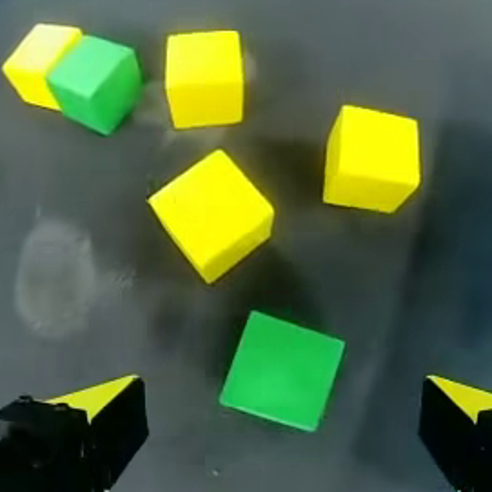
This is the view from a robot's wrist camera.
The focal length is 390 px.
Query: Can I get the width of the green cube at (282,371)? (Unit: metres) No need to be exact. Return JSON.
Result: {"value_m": 0.03}
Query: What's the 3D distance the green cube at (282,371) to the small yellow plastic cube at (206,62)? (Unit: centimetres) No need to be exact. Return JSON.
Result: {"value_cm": 11}
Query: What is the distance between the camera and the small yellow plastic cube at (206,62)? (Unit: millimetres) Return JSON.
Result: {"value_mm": 132}
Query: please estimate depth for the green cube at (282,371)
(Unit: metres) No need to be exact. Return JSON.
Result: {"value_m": 0.10}
